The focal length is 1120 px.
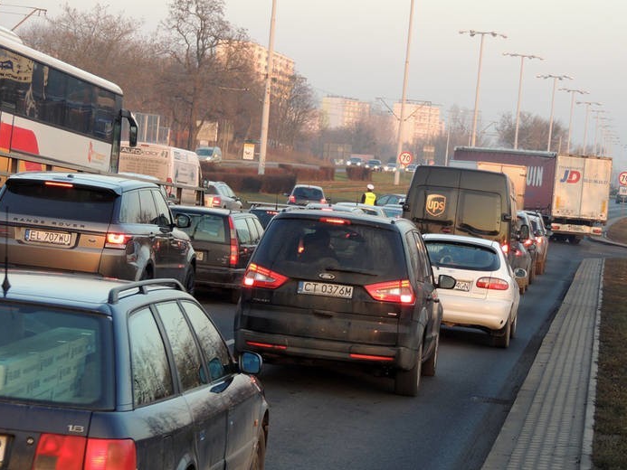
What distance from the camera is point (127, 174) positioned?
2545 cm

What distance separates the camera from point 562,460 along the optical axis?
8.52 metres

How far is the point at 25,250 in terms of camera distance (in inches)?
514

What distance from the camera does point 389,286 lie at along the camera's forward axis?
1061 cm

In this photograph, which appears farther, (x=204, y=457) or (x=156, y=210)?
(x=156, y=210)

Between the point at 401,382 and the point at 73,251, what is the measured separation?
435 centimetres

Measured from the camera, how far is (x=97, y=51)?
257 feet

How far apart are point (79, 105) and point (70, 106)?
683mm

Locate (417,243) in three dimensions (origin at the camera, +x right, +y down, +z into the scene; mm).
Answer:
(1098, 91, 11843)

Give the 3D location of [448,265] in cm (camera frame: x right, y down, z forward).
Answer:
(198, 44, 1648)

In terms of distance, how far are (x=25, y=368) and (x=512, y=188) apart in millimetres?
19867

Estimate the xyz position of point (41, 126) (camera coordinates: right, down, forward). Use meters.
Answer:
(-5.79, -2.30, 23.77)

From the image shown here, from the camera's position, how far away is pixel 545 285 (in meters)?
32.6

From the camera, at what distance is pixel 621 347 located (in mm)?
16621

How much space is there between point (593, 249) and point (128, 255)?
1922 inches

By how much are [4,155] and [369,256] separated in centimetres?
1011

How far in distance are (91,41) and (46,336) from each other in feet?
254

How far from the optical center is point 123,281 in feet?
17.5

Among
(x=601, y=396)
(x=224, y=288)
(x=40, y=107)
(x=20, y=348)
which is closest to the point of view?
(x=20, y=348)

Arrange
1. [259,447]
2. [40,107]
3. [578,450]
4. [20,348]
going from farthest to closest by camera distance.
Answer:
[40,107] → [578,450] → [259,447] → [20,348]

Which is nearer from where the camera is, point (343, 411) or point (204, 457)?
point (204, 457)

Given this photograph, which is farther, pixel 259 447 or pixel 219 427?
pixel 259 447

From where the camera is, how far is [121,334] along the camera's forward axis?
4432 millimetres
